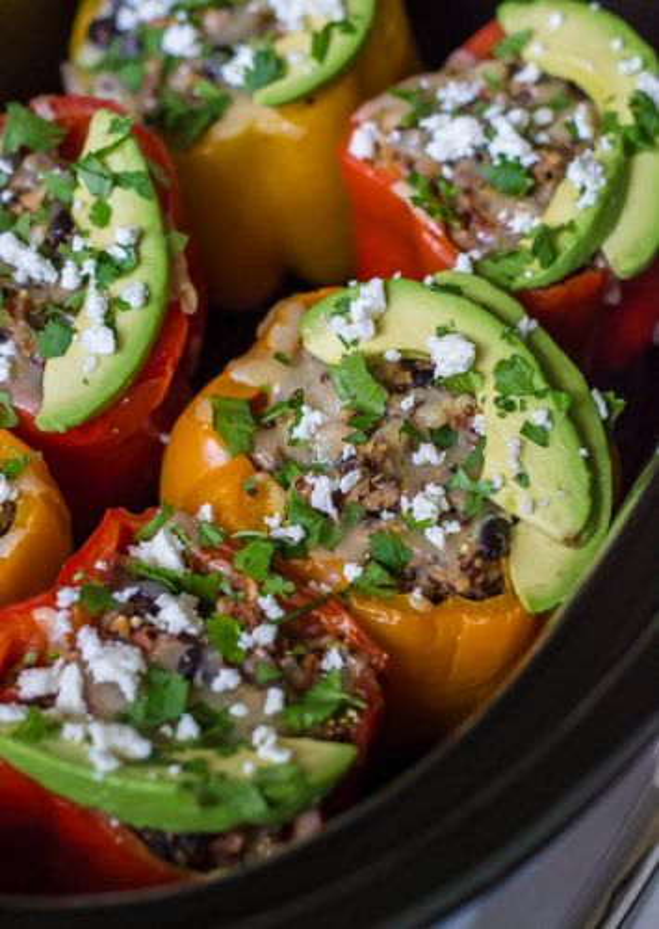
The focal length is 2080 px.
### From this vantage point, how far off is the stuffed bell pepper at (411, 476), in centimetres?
41.2 cm.

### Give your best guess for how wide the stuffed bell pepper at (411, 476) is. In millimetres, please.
81 mm.

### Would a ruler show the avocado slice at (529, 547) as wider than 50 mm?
No.

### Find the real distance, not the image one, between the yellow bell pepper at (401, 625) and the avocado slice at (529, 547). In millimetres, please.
29 mm.

